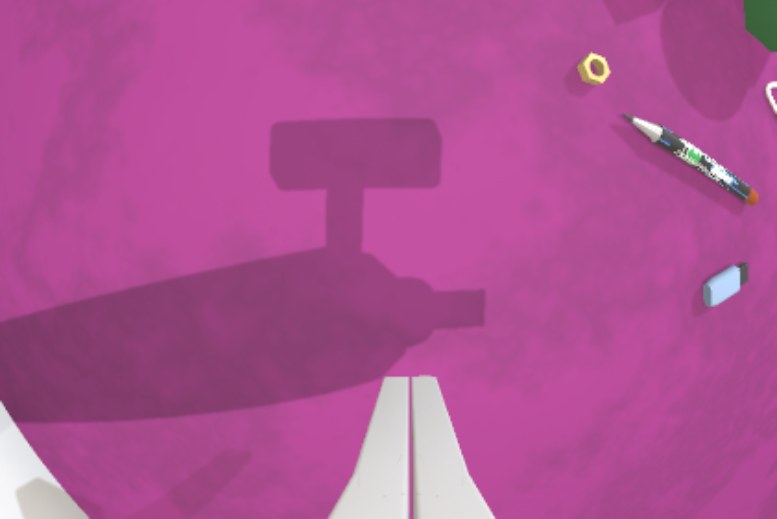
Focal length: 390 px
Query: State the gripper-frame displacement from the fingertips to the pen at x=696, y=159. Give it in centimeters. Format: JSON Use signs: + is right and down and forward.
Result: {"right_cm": 14.8, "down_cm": -7.0, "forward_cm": 7.3}
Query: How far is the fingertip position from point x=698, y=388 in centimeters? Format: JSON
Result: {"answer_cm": 22.0}
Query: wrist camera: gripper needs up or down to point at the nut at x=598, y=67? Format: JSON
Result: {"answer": "up"}
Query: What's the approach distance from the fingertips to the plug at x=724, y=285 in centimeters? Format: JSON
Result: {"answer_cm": 7.3}
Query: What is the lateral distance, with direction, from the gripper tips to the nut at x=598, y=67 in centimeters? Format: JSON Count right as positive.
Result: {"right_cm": 8.9}
